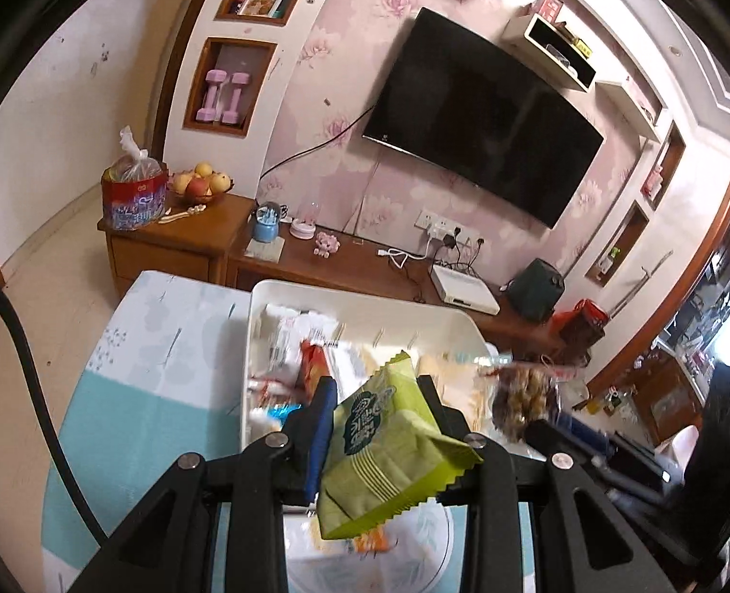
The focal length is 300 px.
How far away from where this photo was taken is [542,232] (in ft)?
4.65

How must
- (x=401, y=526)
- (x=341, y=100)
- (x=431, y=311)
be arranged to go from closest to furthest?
(x=401, y=526) → (x=431, y=311) → (x=341, y=100)

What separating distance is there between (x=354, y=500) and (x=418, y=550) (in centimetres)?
27.0

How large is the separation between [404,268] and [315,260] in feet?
1.37

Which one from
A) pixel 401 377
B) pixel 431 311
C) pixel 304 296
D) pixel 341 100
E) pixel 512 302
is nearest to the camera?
pixel 401 377

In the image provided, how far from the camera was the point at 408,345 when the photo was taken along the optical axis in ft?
1.48

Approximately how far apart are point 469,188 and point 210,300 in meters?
1.24

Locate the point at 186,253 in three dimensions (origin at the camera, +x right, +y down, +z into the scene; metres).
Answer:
(-0.546, -0.136, 0.780)

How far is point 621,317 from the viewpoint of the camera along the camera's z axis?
55.74 inches

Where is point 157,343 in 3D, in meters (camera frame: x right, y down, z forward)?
(-0.260, 0.055, 0.301)

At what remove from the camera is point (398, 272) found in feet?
4.19

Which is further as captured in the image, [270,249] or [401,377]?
[270,249]

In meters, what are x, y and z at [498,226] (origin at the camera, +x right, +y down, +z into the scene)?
(0.687, -0.367, 1.397)

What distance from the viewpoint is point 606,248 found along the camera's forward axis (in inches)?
55.78

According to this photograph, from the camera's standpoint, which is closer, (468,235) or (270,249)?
(270,249)

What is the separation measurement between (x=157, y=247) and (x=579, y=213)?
200.7cm

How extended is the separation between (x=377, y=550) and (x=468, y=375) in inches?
9.06

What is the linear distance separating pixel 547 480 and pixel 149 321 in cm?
42.7

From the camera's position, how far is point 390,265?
1.29 metres

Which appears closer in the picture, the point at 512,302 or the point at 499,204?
the point at 499,204

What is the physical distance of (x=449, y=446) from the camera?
0.209 ft

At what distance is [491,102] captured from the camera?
947 mm

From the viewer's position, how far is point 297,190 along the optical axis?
122.6 cm
